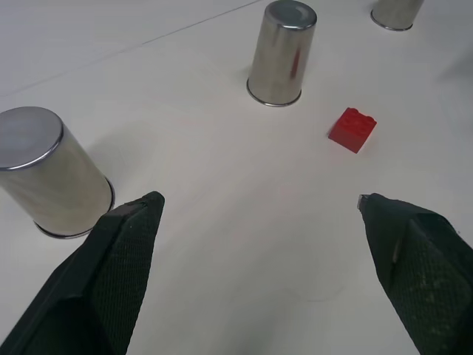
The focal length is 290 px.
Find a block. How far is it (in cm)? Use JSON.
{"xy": [352, 129], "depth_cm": 26.5}
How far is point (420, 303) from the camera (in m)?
0.068
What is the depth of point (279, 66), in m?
0.269
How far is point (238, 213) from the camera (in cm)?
23.5
